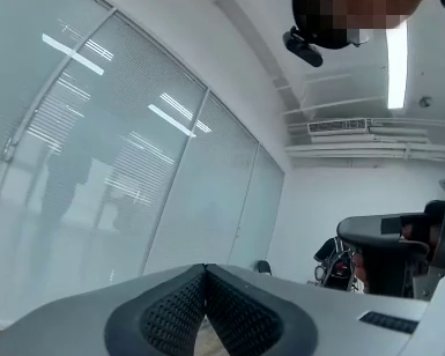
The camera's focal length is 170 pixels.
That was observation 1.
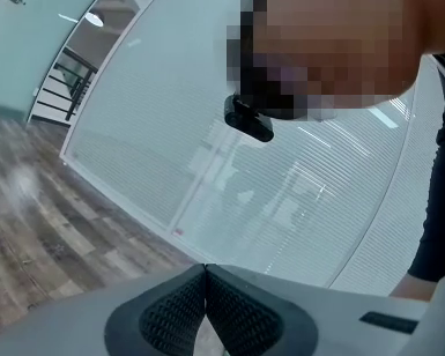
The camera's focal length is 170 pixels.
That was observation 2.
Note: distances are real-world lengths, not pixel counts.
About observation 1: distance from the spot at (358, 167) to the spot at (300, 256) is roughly 1.90 m
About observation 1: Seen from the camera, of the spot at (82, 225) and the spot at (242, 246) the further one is the spot at (242, 246).
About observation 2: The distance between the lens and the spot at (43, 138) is 1.10 m.
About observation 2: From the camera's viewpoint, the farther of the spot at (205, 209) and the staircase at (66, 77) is the staircase at (66, 77).
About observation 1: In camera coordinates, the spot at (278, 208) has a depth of 2.99 m.
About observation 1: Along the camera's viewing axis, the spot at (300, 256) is 2.61 m out.
